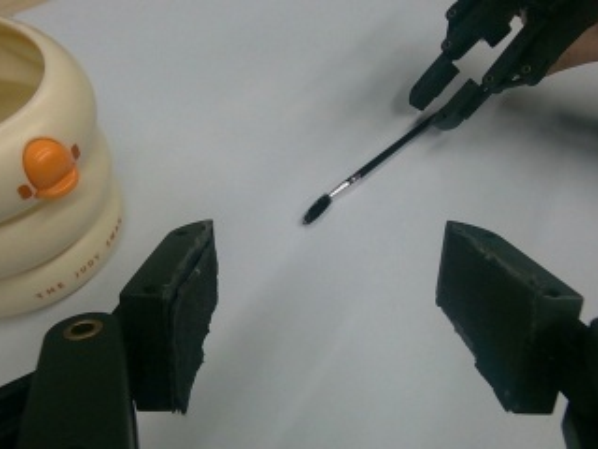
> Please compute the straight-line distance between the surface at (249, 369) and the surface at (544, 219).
23.6 cm
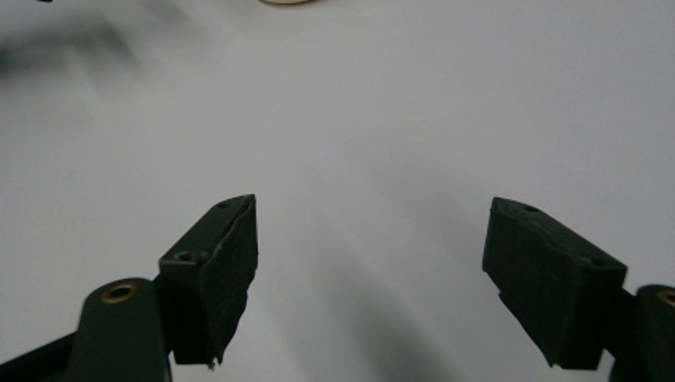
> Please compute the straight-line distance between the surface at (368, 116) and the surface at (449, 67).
7.1 cm
